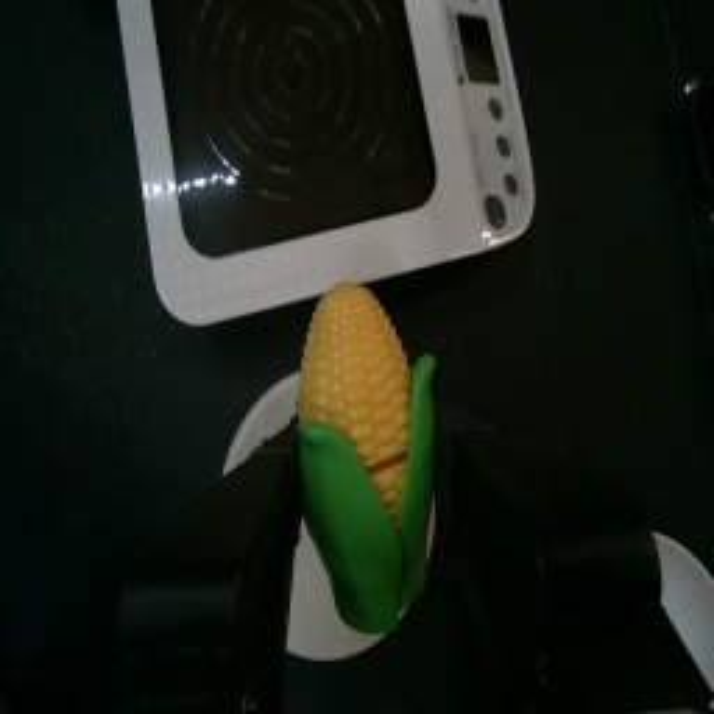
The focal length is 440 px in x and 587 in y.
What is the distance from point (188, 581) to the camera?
0.070m

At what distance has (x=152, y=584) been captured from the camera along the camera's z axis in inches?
2.76

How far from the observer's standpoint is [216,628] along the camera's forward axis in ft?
0.226
